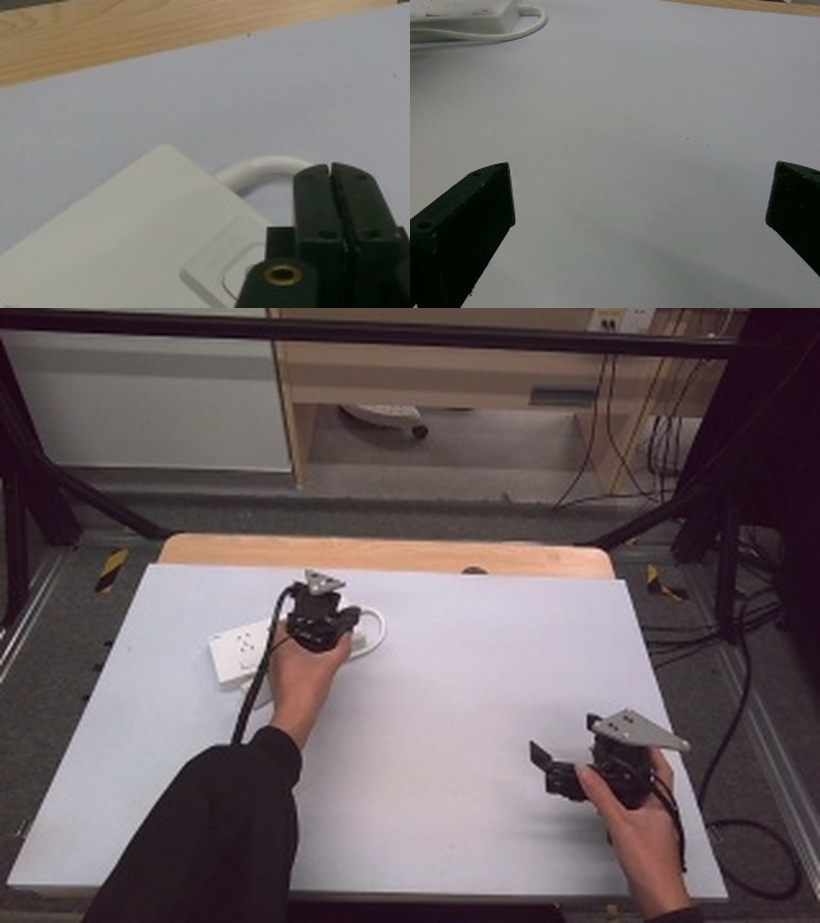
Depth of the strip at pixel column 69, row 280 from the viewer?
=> 13.6 cm
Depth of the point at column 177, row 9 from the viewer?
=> 30.1 cm
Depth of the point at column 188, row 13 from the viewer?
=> 29.8 cm
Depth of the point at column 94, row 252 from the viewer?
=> 14.1 cm
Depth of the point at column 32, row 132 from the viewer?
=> 20.9 cm
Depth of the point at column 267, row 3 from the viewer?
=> 30.4 cm
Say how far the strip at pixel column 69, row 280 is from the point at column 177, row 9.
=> 21.0 cm
